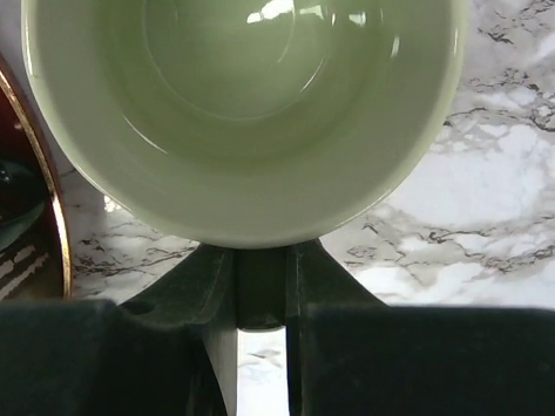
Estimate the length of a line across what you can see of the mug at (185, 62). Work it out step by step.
Actual span ≈ 8.6 cm
Edges: (26, 62), (460, 62)
Span in the image = 460 - 26 = 434 px
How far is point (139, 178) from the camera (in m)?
0.108
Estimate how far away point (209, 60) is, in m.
0.165
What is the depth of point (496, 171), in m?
0.210
